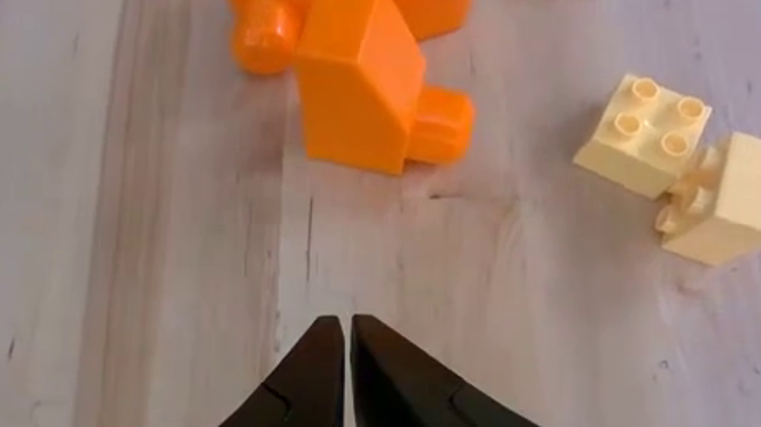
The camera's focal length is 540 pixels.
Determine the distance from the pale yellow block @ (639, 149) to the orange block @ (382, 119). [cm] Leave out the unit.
9.1
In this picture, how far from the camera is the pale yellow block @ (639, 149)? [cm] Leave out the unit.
18.3
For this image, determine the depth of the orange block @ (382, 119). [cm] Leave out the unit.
17.5
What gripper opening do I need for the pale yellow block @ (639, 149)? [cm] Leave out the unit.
3.0
